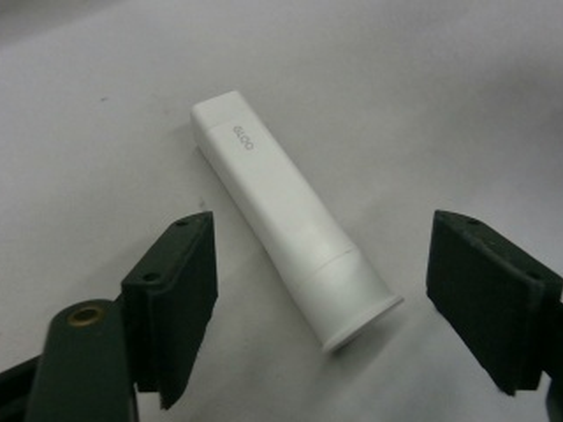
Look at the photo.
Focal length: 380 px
Operator: How far does the camera sit from the spot at <18, 345>, in centimetres?
Robot: approximately 11 cm
Operator: How far from the camera would you say the spot at <539, 333> is, in centimetres?
Robot: approximately 7 cm
Operator: Tell me how far into the scene the spot at <372, 157> sits, measured from the camera. In centimetres, please.
Robot: approximately 15 cm
Operator: how far between the spot at <175, 305> and the spot at <539, 333>
In centimetres, please.
Robot: approximately 6 cm
Operator: Between the spot at <372, 157> and the spot at <354, 95>, what's the distance, in centimetres?
Robot: approximately 3 cm
Operator: Which has the larger distance to the camera, the spot at <229, 289> or the spot at <354, 95>?
Robot: the spot at <354, 95>
Operator: how far away is the spot at <442, 357> from the camera in this shot
In centimetres, please.
Robot: approximately 12 cm
